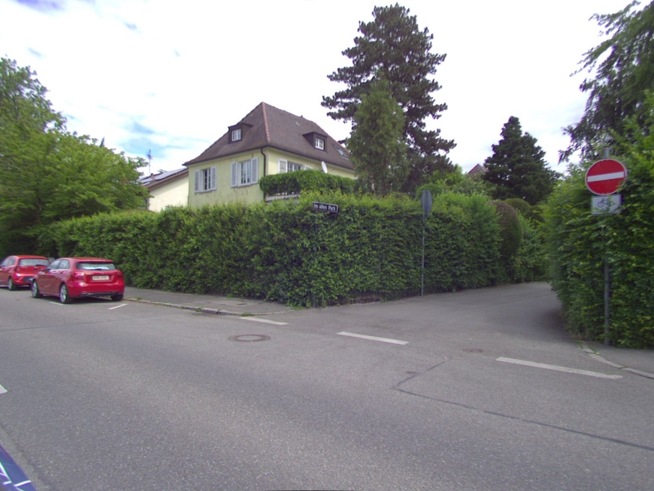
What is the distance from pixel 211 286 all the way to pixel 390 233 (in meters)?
6.30

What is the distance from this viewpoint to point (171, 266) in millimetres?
15850

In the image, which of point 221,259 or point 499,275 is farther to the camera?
point 499,275

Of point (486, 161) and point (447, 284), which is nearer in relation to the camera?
point (447, 284)

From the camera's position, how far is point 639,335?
21.9 ft

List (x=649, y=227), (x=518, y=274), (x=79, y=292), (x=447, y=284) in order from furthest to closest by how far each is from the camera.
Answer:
(x=518, y=274), (x=447, y=284), (x=79, y=292), (x=649, y=227)

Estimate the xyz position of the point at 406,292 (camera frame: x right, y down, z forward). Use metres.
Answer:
(2.58, 1.48, 13.32)

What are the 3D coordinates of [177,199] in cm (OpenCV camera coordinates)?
(-1479, -441, 3976)

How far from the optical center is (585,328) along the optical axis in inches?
307

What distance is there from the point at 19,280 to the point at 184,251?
7967 millimetres

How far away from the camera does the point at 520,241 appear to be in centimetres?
1745

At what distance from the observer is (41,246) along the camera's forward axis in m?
30.1

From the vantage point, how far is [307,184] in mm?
20826

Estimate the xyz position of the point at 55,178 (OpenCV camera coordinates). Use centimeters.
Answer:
(-1829, -439, 2685)

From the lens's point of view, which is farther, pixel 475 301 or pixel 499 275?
pixel 499 275

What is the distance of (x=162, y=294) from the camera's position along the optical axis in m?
15.2

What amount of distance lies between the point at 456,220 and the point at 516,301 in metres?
3.53

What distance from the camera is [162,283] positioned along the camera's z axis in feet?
53.4

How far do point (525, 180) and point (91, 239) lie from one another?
35526 millimetres

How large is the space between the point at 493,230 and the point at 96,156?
26.6 metres

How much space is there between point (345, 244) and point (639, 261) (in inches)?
263

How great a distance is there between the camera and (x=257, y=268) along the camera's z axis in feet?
41.0

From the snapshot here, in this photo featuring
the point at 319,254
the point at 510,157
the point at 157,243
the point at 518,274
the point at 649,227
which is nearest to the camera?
the point at 649,227
